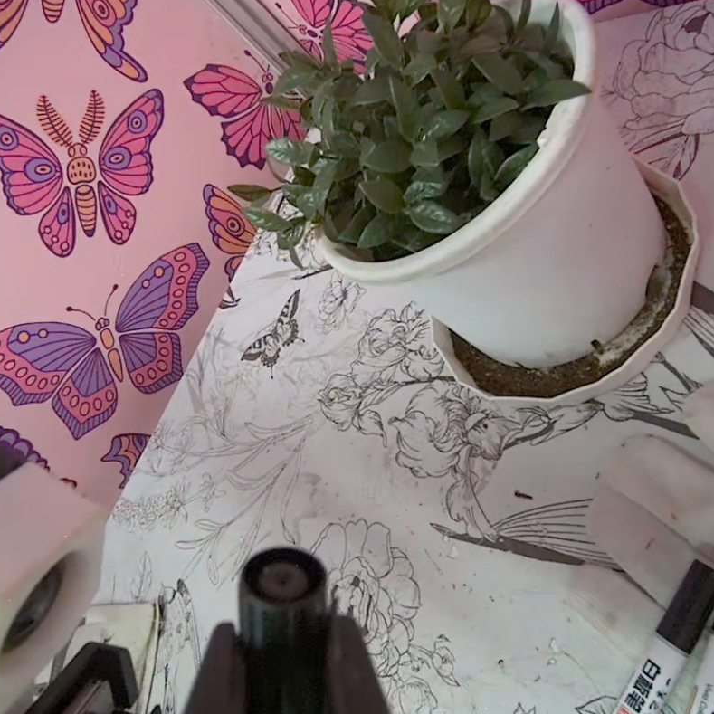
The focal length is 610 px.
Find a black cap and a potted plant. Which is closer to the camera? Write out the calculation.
Black cap: pixel (702, 588), depth ≈ 25.3 cm
Potted plant: pixel (461, 185), depth ≈ 29.6 cm
Comparison: 25.3 < 29.6
Answer: black cap
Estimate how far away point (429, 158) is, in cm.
26.2
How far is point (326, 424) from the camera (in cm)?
49.2
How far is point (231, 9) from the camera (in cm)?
72.1
